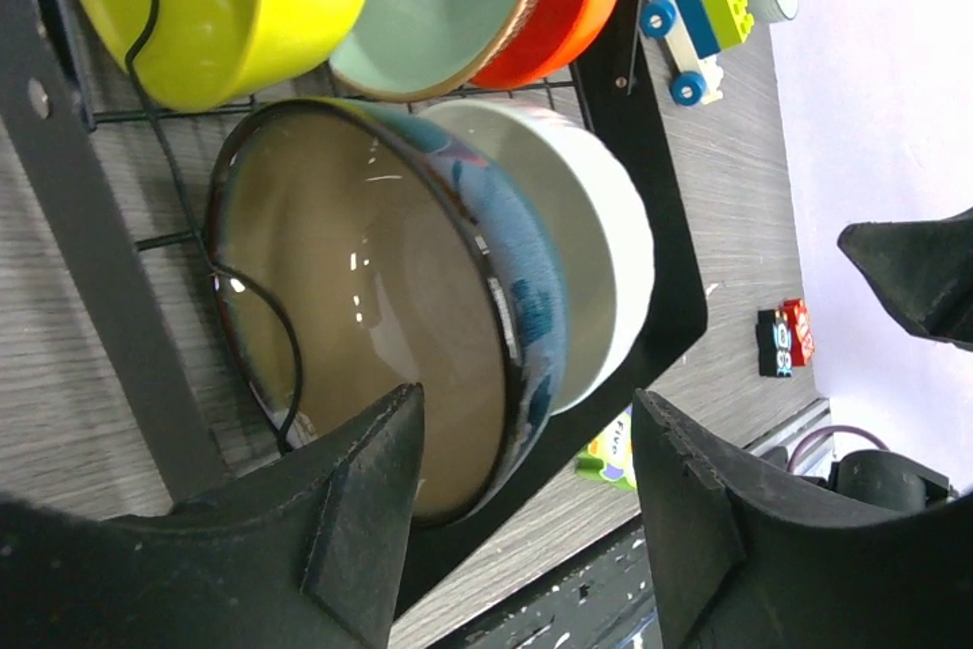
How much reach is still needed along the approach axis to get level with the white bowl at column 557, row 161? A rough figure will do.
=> 7 centimetres.
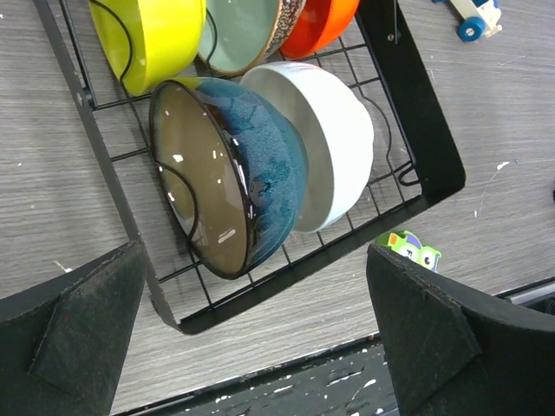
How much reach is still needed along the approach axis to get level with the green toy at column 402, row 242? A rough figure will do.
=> 13 centimetres.
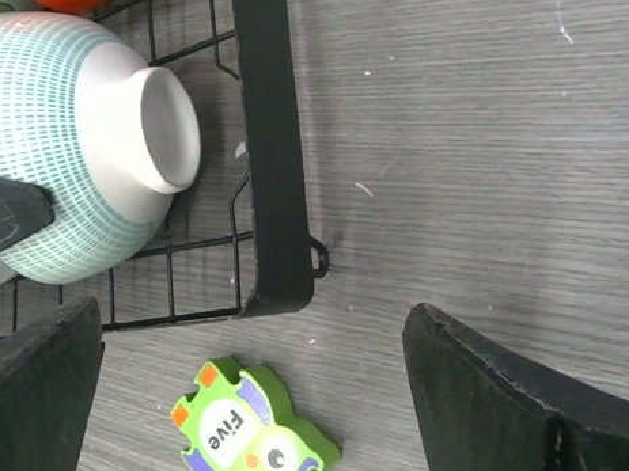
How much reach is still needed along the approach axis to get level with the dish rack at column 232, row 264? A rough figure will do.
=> 9 centimetres.
